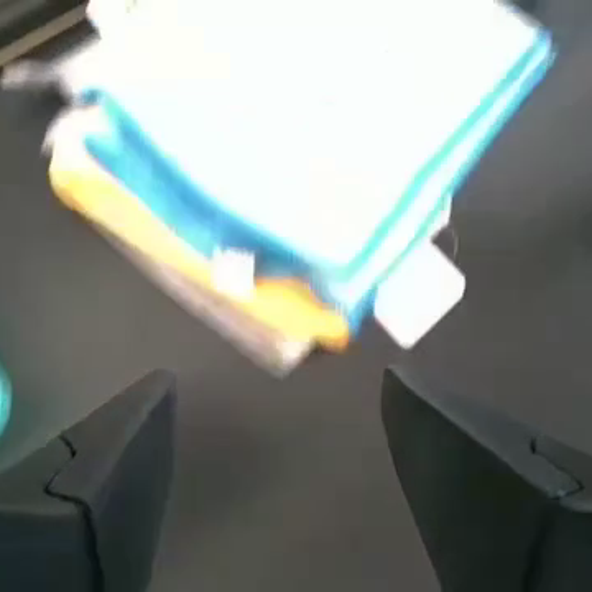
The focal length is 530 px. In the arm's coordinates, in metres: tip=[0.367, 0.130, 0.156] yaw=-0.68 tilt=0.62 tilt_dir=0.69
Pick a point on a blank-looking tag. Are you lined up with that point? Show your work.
Blank-looking tag: at (421, 288)
Going straight down, the gripper lands at: (210, 420)
Error right in the picture ≈ 0.115 m
Error up in the picture ≈ 0.071 m
Picture right, in the arm's axes = (cos(yaw), sin(yaw)) = (cos(-0.68), sin(-0.68)) = (0.778, -0.629)
Picture up, in the arm's axes = (-sin(yaw), cos(yaw)) = (0.629, 0.778)
Move = error right * picture right + error up * picture up = 0.115 * (0.778, -0.629) + 0.071 * (0.629, 0.778) = (0.134, -0.017) m
New position = tip + move = (0.367, 0.130) + (0.134, -0.017) = (0.501, 0.113) m
Distance to move = sqrt(0.134^2 + (-0.017)^2) = 0.135 m
Lined up (within 0.02 m)? 0.135 >= 0.02, so no
